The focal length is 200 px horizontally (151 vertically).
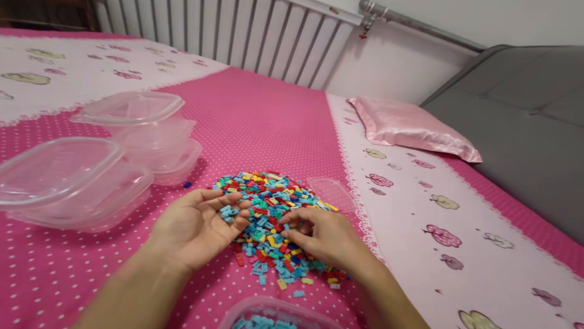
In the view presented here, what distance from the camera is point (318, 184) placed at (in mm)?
444

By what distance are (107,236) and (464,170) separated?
1.119 metres

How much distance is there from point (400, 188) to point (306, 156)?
0.955 feet

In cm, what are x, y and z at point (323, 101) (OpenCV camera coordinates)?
(18.6, -49.2, 127.7)

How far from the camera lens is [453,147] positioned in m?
0.889

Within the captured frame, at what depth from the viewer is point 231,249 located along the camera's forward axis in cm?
24.2

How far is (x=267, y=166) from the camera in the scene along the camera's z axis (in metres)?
0.457

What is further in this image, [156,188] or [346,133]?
[346,133]

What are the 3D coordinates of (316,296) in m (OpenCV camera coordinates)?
(0.031, 0.218, 0.215)

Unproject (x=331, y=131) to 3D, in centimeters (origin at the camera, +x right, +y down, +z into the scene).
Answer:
(15.9, -16.8, 83.1)

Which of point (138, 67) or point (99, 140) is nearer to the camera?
point (99, 140)

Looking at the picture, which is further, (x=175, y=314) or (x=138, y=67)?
(x=138, y=67)

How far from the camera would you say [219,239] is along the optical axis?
0.190 m

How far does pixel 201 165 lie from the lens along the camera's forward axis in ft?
1.267

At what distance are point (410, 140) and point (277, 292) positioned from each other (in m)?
0.925

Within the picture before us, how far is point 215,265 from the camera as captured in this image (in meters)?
0.217

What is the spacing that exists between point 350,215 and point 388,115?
0.818m

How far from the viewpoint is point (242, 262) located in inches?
9.03

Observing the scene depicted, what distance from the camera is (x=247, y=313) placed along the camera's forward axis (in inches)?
6.99

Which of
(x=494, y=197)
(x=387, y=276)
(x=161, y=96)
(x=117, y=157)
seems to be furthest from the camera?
(x=494, y=197)

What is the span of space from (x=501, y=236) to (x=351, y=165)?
1.386 feet

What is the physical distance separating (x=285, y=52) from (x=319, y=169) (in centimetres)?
136.7

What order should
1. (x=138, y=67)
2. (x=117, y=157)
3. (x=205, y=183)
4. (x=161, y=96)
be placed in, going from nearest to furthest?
1. (x=117, y=157)
2. (x=161, y=96)
3. (x=205, y=183)
4. (x=138, y=67)
